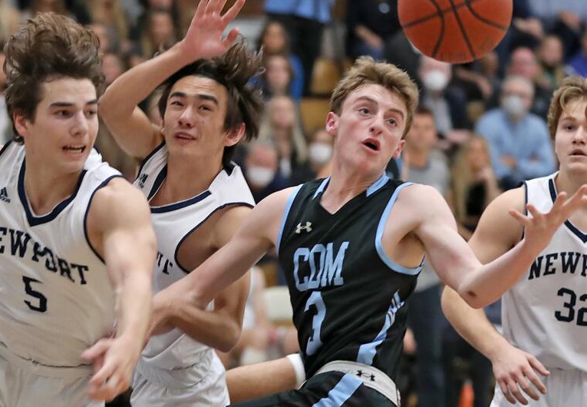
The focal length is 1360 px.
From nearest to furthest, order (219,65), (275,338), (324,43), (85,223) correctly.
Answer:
(85,223)
(219,65)
(275,338)
(324,43)

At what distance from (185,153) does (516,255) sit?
1647 mm

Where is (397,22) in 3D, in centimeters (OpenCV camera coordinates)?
(100, -174, 1313)

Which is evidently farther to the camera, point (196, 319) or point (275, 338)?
point (275, 338)

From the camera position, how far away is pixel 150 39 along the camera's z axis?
1220cm

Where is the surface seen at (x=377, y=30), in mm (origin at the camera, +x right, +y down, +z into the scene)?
(813, -1682, 13262)

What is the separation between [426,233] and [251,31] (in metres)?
10.7

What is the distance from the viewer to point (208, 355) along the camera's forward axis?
5.30 meters

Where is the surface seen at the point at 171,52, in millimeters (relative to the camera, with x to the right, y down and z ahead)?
(-441, -545, 4937)

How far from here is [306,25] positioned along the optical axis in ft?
43.4

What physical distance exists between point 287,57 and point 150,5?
1333 mm

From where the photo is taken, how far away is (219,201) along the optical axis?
5139 mm

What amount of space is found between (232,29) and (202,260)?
88 cm

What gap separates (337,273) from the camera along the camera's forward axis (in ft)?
13.9

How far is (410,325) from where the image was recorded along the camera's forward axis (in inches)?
415

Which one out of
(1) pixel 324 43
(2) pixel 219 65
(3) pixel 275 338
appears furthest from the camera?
(1) pixel 324 43

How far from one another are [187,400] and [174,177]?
86 centimetres

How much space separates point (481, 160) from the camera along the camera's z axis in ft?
36.2

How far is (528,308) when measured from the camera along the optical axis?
503cm

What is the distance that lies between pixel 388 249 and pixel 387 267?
0.06 meters

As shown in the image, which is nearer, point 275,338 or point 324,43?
point 275,338

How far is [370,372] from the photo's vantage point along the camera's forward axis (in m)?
4.17
